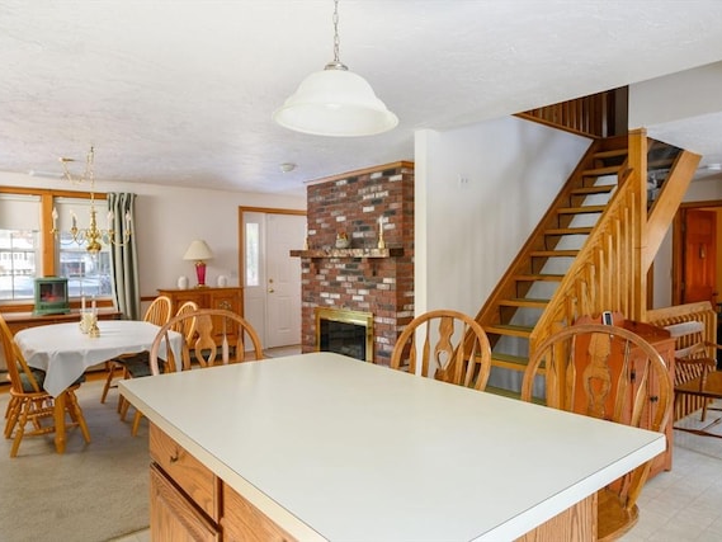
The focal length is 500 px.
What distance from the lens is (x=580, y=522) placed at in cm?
114

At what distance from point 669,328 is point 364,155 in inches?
110

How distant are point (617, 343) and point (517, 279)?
5.41 feet

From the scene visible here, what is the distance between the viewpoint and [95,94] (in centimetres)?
288

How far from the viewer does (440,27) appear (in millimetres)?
1985

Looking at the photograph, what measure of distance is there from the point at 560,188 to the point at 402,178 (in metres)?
1.74

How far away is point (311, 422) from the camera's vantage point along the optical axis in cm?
136

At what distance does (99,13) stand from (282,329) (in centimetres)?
585

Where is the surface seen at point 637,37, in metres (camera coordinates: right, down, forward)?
(1.16, -0.98, 2.07)

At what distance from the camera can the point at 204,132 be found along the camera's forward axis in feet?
12.1

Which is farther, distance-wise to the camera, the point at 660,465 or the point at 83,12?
the point at 660,465

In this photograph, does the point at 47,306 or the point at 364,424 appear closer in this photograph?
the point at 364,424

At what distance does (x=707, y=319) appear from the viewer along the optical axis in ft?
14.9

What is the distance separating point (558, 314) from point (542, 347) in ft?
4.92

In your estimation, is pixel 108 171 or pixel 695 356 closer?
pixel 695 356

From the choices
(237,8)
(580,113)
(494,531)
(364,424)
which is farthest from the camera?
(580,113)

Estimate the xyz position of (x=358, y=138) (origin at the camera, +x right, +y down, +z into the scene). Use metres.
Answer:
(-0.02, -1.01, 3.83)

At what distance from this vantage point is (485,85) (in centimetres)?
269

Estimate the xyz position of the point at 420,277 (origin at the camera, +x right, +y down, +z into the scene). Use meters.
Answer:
(0.46, 0.05, 3.80)

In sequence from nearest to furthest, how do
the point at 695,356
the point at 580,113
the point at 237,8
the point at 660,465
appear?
the point at 237,8 < the point at 660,465 < the point at 695,356 < the point at 580,113

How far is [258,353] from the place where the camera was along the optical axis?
247cm

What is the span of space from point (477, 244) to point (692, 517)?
237 centimetres

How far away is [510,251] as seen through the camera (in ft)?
15.2
